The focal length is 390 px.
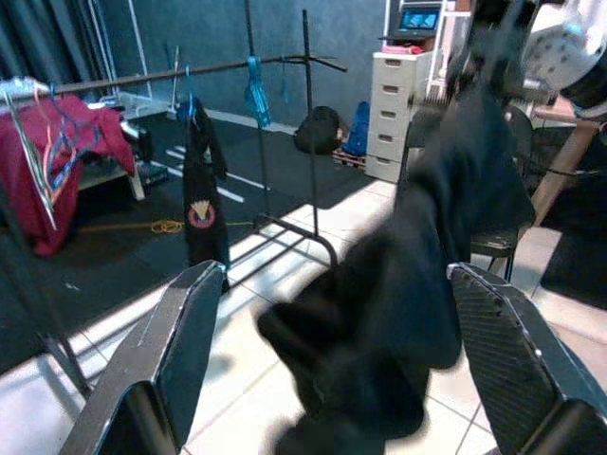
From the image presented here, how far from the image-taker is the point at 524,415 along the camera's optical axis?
7.3cm

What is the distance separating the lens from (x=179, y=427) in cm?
7.5

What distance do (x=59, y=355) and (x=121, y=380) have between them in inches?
45.79

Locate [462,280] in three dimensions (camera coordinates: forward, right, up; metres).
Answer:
(0.103, 0.042, -0.014)

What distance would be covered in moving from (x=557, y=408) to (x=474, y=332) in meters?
0.028

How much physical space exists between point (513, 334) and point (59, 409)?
1196 millimetres

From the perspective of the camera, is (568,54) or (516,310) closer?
(516,310)

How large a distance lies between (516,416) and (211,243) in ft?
3.226

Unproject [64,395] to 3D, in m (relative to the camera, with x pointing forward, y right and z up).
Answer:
(0.991, -0.629, -0.439)

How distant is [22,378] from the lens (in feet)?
3.371

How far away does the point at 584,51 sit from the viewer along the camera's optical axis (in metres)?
0.311

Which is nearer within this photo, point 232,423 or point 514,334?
point 514,334

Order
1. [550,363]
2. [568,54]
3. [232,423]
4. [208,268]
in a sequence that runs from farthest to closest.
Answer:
[232,423] > [568,54] > [208,268] > [550,363]

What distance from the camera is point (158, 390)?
0.220 feet

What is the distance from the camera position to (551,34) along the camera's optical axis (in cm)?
30.6

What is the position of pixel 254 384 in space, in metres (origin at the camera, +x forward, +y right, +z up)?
(1.012, -0.137, -0.417)

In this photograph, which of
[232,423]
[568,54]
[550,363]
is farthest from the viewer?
[232,423]

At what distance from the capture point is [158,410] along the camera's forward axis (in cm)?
6.8

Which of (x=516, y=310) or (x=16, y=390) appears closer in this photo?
(x=516, y=310)

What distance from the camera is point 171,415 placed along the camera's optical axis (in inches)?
2.79

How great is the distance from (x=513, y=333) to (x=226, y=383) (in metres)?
1.049

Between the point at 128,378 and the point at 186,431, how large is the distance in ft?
0.068

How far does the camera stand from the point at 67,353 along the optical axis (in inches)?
36.57
